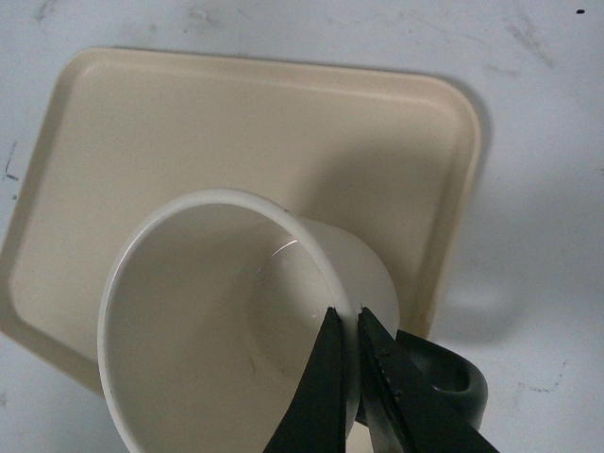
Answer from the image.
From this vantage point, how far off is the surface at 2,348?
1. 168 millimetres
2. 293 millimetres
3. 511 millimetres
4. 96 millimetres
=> 2. 293 millimetres
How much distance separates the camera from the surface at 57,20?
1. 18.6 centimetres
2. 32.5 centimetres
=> 2. 32.5 centimetres
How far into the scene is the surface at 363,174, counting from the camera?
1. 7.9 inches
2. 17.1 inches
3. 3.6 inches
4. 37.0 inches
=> 1. 7.9 inches
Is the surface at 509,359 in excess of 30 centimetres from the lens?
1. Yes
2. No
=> 2. No
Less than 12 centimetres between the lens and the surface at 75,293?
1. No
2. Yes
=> 1. No
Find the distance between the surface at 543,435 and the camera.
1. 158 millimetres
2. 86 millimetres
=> 1. 158 millimetres
